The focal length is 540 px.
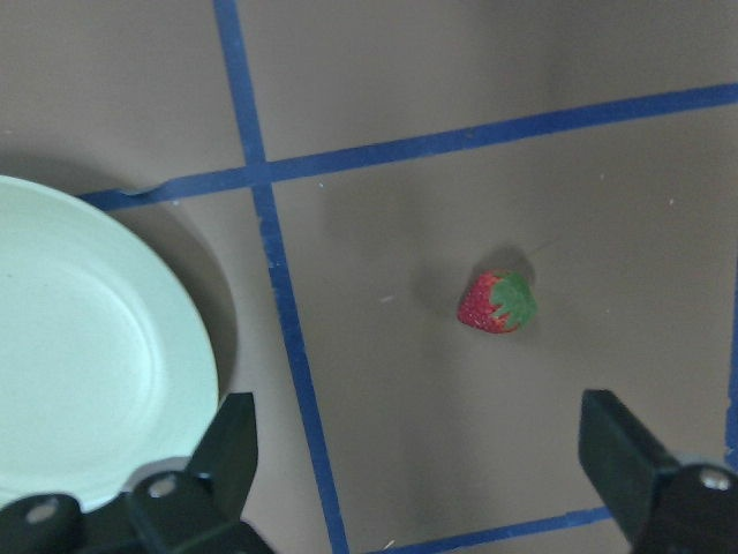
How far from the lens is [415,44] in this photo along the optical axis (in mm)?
239

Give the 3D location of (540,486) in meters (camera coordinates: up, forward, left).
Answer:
(-0.124, 0.317, -0.095)

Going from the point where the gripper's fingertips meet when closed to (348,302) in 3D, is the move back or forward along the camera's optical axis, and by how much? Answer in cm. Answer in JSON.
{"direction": "forward", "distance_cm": 11.5}

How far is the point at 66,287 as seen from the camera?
25.5 centimetres

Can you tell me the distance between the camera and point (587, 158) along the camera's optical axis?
10.21 inches

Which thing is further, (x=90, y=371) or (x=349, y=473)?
(x=349, y=473)

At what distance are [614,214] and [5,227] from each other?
0.287 meters

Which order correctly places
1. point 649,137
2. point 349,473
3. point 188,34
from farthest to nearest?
point 349,473
point 649,137
point 188,34

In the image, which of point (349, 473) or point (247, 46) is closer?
point (247, 46)

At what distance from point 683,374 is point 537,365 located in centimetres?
8.4

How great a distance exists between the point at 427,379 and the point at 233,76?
0.584 ft

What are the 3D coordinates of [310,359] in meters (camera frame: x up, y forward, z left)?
(-0.044, 0.283, 0.035)

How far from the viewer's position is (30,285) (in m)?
0.254

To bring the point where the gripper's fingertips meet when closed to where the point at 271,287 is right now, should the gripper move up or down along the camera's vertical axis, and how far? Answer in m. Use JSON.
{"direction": "up", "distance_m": 0.032}

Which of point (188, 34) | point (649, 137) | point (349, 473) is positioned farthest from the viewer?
point (349, 473)

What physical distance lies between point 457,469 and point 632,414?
20.0 cm

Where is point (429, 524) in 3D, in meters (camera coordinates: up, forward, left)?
(-0.149, 0.321, -0.031)

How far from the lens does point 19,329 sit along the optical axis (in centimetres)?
26.1

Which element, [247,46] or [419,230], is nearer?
[247,46]

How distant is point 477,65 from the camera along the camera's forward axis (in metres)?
0.243

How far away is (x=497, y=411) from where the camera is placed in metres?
0.300

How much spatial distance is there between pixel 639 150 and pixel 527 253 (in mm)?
72

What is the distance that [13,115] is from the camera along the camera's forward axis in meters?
0.238

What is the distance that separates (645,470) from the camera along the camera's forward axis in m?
0.108

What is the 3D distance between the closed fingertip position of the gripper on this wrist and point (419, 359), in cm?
12.9

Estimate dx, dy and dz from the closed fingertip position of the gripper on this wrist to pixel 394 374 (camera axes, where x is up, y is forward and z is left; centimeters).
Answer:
(-1.4, 13.0, 0.3)
